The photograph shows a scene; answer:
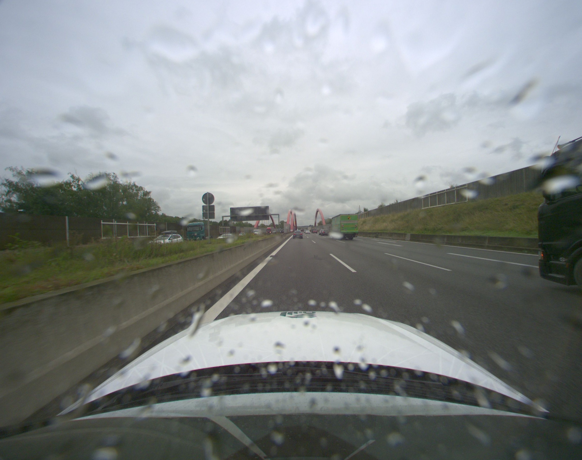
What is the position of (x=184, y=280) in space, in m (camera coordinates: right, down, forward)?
(-2.31, 1.07, 4.57)

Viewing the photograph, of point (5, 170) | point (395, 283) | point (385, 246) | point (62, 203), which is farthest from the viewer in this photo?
point (5, 170)

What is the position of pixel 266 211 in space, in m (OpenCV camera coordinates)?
(-10.25, -6.15, 77.78)

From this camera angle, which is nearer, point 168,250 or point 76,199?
point 168,250

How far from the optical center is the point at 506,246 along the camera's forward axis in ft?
47.5

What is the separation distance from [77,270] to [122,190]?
60.7m

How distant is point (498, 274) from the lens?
7.14m

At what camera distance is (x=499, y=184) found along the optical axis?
24.6m

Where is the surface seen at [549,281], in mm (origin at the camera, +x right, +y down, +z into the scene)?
(7098, 1457, 6071)

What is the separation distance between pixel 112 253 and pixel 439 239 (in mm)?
25079

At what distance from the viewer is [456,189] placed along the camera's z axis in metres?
30.7

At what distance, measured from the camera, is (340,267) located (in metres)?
8.66

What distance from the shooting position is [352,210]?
30380 millimetres

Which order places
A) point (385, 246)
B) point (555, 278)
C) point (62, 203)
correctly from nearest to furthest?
point (555, 278) → point (385, 246) → point (62, 203)

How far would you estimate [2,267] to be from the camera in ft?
11.8

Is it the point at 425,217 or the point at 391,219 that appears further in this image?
the point at 391,219

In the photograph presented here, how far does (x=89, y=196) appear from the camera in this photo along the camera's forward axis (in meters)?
40.3

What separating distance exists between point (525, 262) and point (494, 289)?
6854 millimetres

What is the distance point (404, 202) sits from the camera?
4669 cm

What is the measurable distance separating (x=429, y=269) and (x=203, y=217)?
1198cm

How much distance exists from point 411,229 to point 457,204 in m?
6.58

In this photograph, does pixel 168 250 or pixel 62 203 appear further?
pixel 62 203

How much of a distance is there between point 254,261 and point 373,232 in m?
41.6
